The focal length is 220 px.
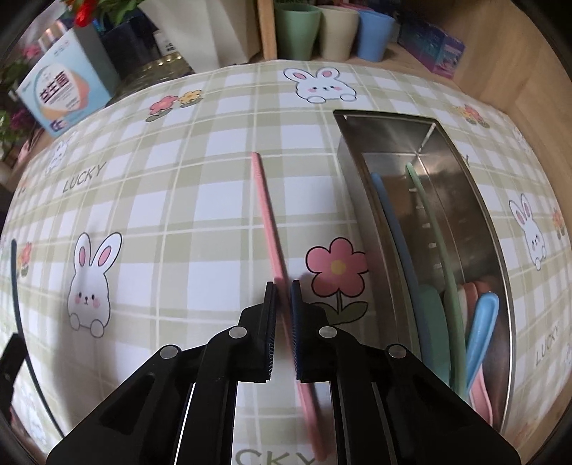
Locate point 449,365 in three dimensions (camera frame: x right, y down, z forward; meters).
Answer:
(0.098, 0.075, 0.085)

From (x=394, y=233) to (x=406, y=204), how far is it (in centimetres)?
4.1

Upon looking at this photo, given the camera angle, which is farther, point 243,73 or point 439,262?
point 243,73

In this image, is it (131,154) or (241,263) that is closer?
(241,263)

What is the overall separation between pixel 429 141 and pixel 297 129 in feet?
0.388

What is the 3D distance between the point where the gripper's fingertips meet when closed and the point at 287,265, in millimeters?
20

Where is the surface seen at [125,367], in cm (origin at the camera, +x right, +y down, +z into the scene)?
(-11.4, 9.5, 10.9)

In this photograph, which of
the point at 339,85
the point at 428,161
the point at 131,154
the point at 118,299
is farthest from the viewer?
the point at 339,85

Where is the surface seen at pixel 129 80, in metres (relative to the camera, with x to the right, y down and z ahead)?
(-0.365, -0.375, 0.329)

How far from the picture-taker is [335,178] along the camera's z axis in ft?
0.518

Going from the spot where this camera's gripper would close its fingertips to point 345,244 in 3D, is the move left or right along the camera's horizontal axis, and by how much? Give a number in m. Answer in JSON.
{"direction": "right", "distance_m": 0.040}

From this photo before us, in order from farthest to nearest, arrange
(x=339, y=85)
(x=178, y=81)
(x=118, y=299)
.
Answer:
(x=178, y=81)
(x=339, y=85)
(x=118, y=299)

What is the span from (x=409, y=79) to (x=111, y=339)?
0.472 m

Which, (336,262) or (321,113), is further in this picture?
(321,113)

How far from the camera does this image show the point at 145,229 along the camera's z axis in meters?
0.149

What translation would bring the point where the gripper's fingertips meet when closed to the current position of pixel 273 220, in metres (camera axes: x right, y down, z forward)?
(-0.007, -0.048, 0.017)

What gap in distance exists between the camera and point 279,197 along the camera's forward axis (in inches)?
6.04

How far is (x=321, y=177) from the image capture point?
15.9 cm

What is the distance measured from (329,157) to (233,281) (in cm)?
11.8

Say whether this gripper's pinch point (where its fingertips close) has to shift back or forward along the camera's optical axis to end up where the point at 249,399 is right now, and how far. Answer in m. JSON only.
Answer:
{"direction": "back", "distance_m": 0.025}

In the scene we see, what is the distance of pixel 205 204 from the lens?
154 millimetres

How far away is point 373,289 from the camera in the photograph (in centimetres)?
12.6

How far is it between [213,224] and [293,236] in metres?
0.055

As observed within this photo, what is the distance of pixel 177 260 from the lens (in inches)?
5.47

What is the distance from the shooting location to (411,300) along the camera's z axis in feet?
0.340

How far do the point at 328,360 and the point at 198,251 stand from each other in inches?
4.24

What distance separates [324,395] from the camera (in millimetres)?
104
